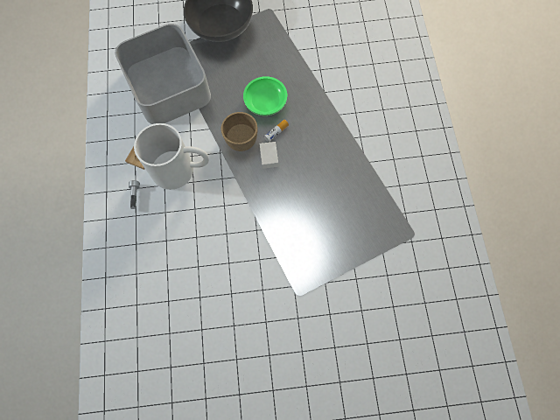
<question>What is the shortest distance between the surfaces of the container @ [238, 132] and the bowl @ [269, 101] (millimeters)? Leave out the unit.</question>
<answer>17</answer>
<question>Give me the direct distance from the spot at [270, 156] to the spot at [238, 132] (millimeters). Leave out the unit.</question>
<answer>83</answer>
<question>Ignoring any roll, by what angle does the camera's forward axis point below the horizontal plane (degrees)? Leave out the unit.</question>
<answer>70</answer>
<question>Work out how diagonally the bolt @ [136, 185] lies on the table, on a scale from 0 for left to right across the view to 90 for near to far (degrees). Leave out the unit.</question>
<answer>87</answer>
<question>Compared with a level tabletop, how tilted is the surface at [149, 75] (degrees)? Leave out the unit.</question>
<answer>0</answer>
